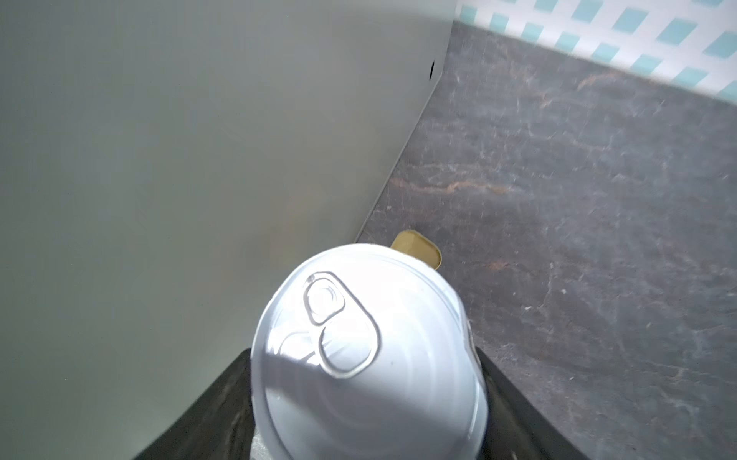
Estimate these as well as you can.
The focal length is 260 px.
Compute the norm of the vector from the surface at 558,84 to the surface at 270,411. Measure in millimeters. Roughly is fine. Reply in plain English.

Best guess: 540 mm.

Based on this photo, what's the distance between the surface at 428,439 and the surface at 669,441 (millimeters)? Roughly is fine. Reply in plain English.

Straight line: 357 mm.

what depth is the surface at 270,411 at
Measure in millimeters. Roughly is fine. Reply in plain English.

The camera is 83 mm from the surface at 270,411.

